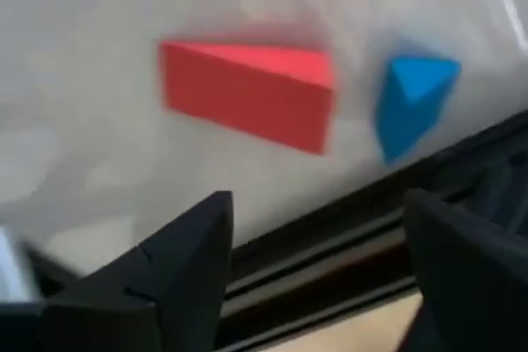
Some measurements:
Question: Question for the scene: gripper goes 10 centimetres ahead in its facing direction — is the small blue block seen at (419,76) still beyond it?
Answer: no

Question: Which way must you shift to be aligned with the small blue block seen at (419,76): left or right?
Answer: Right, judging by the image.

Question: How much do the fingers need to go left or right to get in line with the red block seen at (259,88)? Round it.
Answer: Looks like 2 centimetres to the left.

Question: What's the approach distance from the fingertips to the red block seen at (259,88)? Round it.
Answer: Around 6 centimetres to go.

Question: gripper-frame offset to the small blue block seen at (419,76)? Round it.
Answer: You'd move 4 centimetres to the right, 2 centimetres up and 6 centimetres forward.

